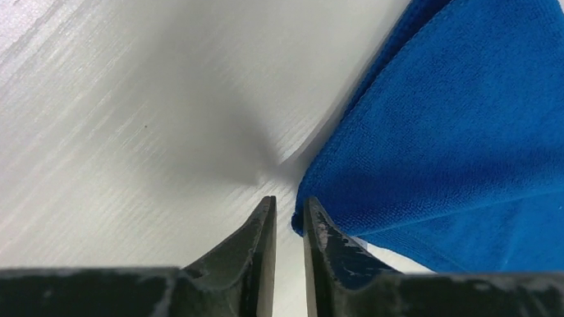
Is the royal blue towel at x=473, y=171 less than 2in from the gripper's fingertips?
A) No
B) Yes
A
